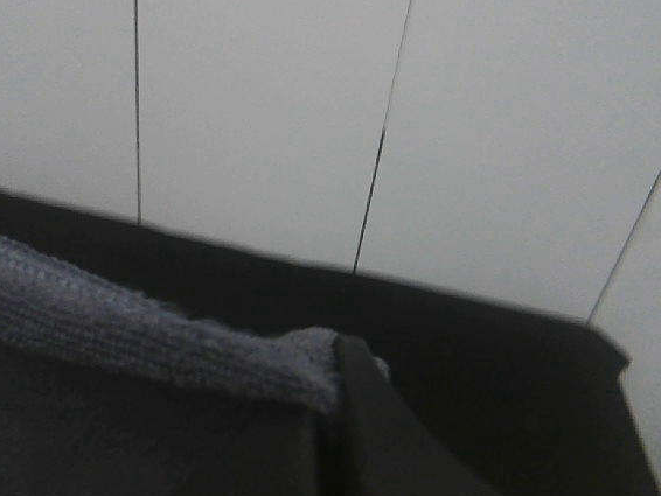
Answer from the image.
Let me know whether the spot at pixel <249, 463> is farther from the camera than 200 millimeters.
Nope.
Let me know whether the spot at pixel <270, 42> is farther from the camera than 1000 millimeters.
Nope.
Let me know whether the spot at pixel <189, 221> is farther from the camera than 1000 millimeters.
Nope.
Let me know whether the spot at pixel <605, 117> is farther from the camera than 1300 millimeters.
Nope.
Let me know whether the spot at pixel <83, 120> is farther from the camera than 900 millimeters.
Nope.
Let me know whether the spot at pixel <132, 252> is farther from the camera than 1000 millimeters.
Nope.
